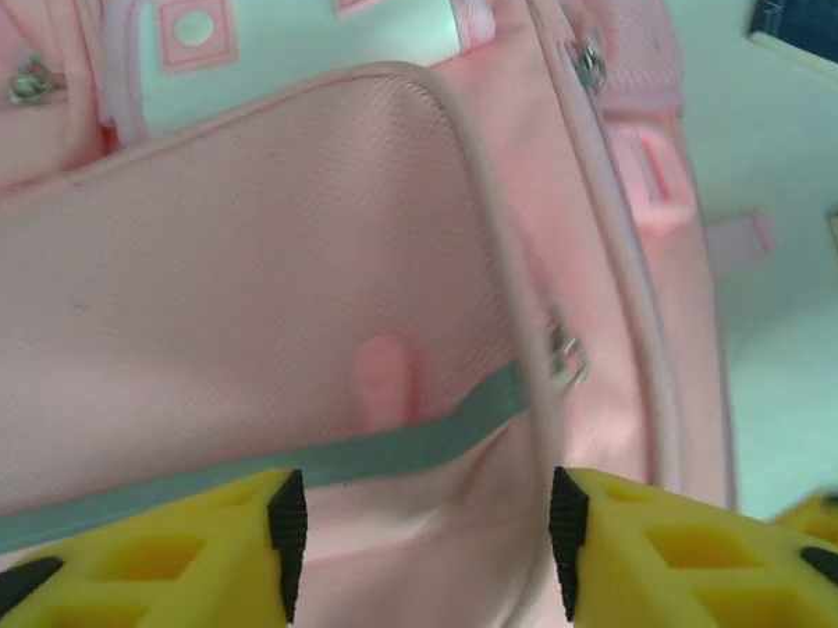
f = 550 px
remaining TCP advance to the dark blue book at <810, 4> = 0.284 meters.
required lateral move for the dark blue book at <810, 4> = Right.
